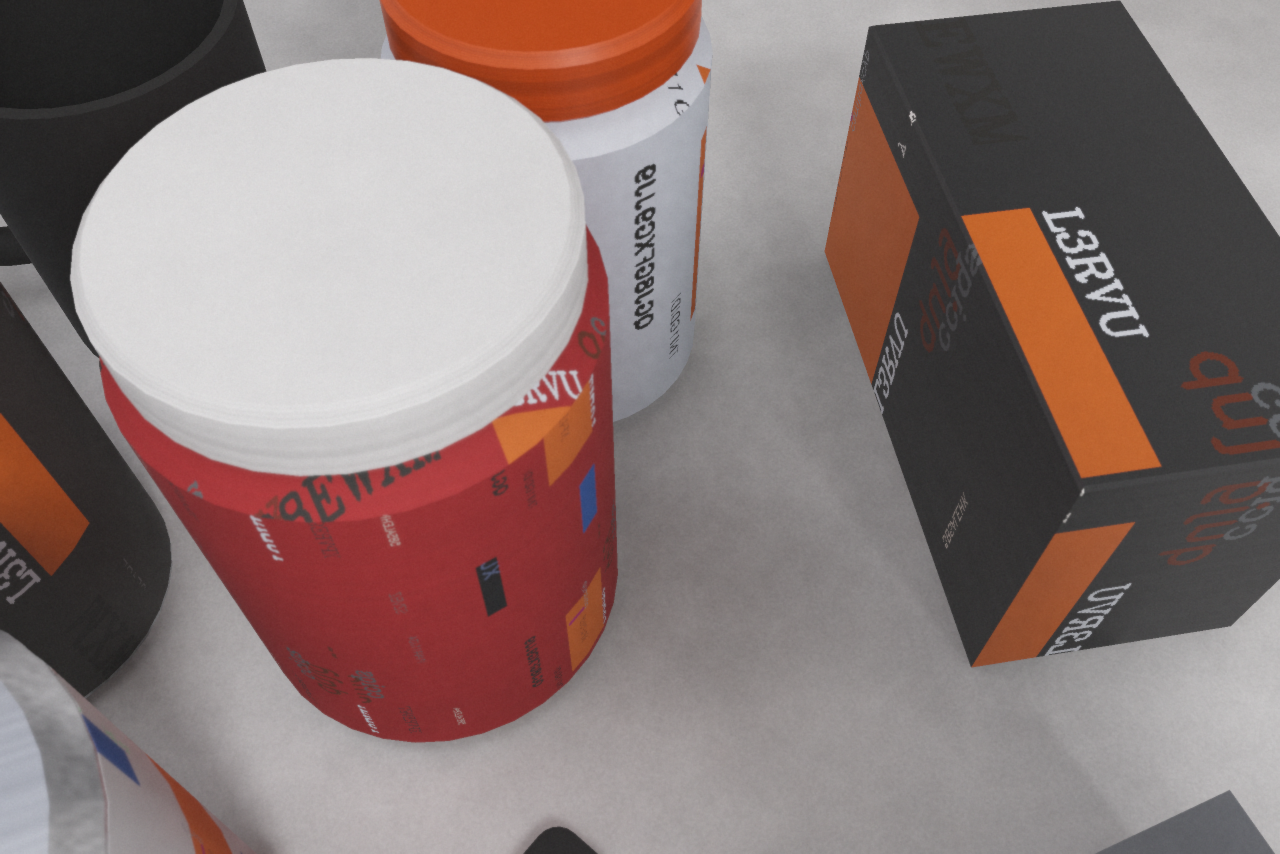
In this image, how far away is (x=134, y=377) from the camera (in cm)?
14.2

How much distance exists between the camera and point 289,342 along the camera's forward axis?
0.144 metres

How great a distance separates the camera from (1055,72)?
0.239m

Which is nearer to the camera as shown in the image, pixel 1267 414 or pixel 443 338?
pixel 443 338

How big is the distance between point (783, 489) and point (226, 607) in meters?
0.130

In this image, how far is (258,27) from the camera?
36.7cm

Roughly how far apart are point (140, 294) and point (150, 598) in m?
0.111

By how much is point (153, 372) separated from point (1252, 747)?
22.1 cm

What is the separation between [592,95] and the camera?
0.192 meters

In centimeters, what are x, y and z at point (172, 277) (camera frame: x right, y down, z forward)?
(-6.3, -2.0, 15.0)

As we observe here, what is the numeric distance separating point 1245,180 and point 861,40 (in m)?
0.124

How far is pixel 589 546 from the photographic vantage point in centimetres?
20.2

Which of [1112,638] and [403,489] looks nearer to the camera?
[403,489]

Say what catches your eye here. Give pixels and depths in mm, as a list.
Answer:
- jar [370,382]: 140 mm

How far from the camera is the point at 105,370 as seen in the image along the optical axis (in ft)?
0.541

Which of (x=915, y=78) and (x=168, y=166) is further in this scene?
(x=915, y=78)

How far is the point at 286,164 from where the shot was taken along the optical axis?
163 mm

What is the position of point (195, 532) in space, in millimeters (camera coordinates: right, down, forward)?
(-69, 16, 172)
